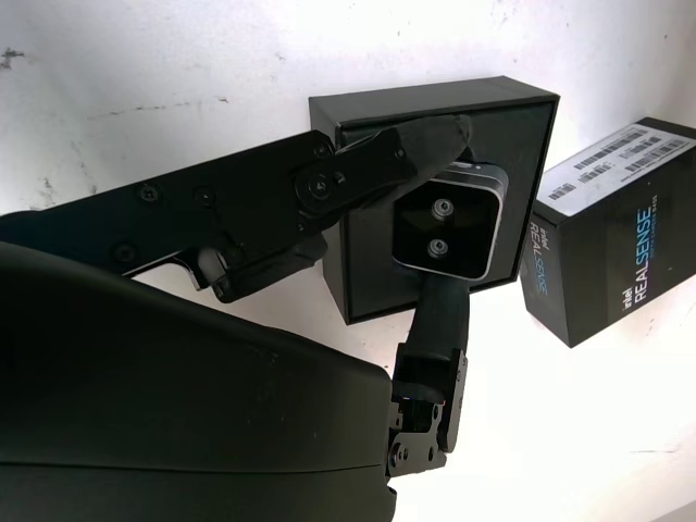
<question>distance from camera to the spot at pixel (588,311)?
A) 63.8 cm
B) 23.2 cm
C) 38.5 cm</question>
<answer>B</answer>
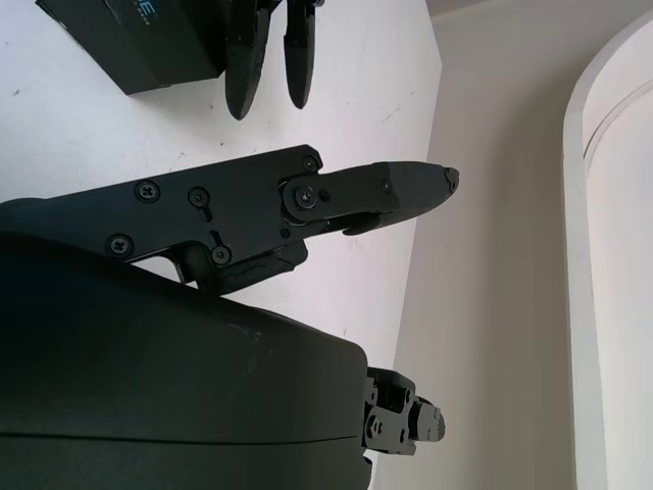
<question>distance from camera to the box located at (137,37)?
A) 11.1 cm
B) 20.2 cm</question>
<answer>B</answer>
